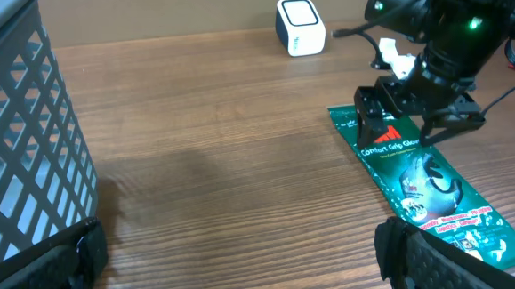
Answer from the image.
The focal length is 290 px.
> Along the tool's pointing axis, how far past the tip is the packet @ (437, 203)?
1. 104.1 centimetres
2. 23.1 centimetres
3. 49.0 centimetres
2
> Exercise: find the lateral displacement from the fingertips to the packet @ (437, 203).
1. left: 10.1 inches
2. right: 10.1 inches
2
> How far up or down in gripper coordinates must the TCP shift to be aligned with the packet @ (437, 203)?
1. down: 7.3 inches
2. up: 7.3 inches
1
